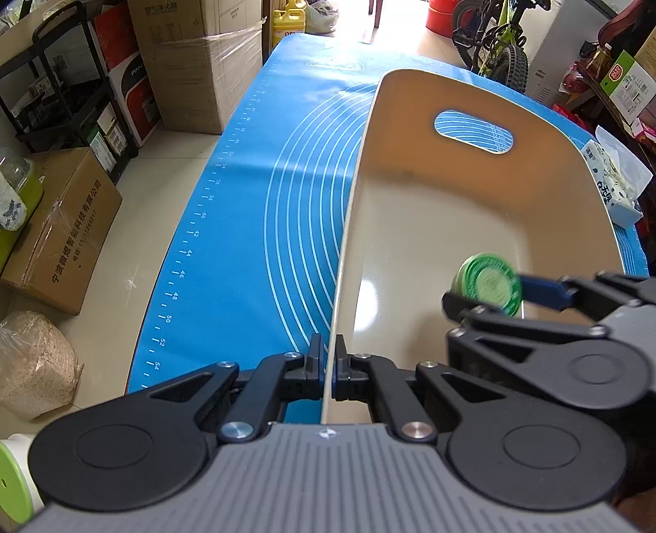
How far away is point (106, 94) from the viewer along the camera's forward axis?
0.604 meters

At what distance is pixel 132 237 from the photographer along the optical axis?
0.726m

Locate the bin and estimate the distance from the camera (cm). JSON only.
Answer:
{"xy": [472, 213], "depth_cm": 28.7}

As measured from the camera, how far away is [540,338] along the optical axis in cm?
9.5

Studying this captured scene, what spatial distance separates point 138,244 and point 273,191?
0.640 m

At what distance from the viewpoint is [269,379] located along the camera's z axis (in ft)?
0.274

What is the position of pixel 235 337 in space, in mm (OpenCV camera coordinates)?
(-70, 53, 219)

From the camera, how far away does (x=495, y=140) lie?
0.355 m

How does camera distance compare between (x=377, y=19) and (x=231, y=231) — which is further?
(x=377, y=19)

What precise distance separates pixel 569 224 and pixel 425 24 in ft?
7.346

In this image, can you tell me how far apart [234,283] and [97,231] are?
0.715 meters

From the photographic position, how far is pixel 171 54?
614 millimetres

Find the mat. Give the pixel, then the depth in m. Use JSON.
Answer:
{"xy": [255, 213], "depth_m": 0.266}

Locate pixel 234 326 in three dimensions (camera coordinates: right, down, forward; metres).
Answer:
(-0.071, 0.045, 0.222)

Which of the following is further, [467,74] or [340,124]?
[467,74]

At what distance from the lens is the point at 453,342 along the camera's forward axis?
11.6 cm

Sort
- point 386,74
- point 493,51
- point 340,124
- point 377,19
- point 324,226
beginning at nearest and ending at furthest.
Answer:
point 386,74 → point 324,226 → point 340,124 → point 493,51 → point 377,19

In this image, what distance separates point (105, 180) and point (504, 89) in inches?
38.43

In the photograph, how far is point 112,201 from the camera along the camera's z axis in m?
0.711
